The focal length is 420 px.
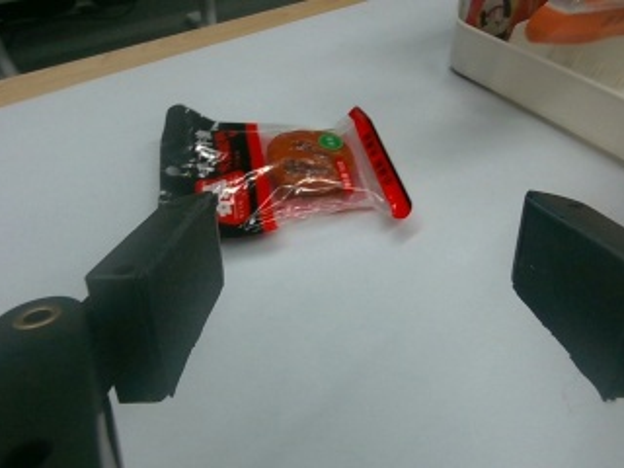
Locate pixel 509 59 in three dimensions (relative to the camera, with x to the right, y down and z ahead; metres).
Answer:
(0.172, -0.151, 0.354)

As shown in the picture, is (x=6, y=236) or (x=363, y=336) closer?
(x=363, y=336)

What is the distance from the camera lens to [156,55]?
41.4cm

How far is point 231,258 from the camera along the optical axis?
0.25m

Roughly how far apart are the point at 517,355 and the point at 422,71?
300 mm

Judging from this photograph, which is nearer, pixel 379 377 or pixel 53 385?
pixel 53 385

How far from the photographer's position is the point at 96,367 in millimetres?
64

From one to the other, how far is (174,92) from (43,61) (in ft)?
5.16

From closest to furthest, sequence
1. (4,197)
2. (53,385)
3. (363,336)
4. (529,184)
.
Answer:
(53,385) < (363,336) < (4,197) < (529,184)

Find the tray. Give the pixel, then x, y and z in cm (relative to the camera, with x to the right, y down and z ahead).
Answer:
[591, 96], at (22.1, -10.9, 31.6)

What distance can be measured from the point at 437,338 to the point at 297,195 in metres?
0.12

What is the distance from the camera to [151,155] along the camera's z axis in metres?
0.31

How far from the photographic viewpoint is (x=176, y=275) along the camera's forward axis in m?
0.08

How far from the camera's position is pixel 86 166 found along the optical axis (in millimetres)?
297

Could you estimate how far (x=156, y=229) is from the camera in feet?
0.29

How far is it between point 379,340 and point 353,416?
4.2 cm

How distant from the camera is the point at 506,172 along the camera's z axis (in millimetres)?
318

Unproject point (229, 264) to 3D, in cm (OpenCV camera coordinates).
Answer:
(-4.7, 1.7, 24.9)
